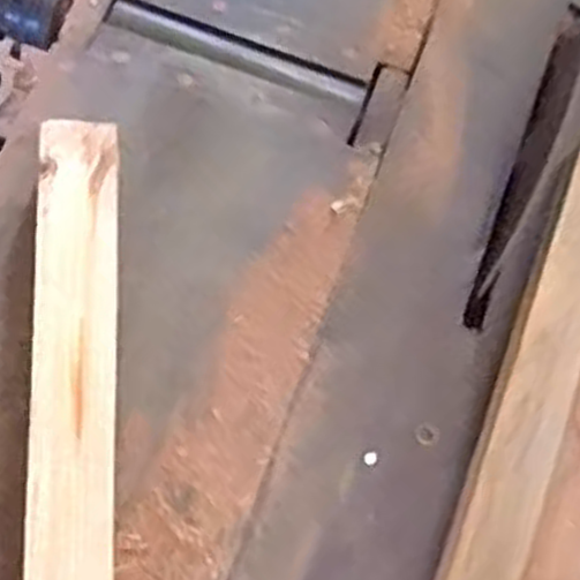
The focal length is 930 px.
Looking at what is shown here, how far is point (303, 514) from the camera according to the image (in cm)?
61.4

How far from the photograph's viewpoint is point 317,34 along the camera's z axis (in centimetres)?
75.7

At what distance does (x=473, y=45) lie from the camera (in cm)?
76.1

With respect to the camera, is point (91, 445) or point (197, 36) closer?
point (91, 445)

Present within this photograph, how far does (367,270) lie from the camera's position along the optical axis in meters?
0.683

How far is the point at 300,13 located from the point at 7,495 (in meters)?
0.435

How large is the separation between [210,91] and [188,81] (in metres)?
0.018

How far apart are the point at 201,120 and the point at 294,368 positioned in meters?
0.205

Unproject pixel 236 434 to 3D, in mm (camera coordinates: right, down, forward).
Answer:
(-36, 98, 627)

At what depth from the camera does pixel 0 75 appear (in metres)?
0.902

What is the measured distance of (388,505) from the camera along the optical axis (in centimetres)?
62.6

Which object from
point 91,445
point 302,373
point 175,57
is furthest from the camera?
point 175,57

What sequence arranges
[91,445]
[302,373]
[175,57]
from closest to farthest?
[91,445]
[302,373]
[175,57]

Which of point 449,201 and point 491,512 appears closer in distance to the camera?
point 491,512

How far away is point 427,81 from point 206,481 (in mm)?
350

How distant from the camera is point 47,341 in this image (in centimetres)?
59.6

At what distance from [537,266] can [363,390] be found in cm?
14.7

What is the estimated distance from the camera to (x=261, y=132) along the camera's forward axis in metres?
0.721

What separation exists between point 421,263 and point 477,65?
0.170 meters

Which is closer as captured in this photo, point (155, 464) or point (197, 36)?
point (155, 464)

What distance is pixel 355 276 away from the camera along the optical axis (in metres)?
0.681

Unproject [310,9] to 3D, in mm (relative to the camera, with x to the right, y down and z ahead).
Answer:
(14, -216, 765)

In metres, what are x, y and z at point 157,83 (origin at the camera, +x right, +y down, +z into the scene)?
(-0.101, -0.154, 0.717)
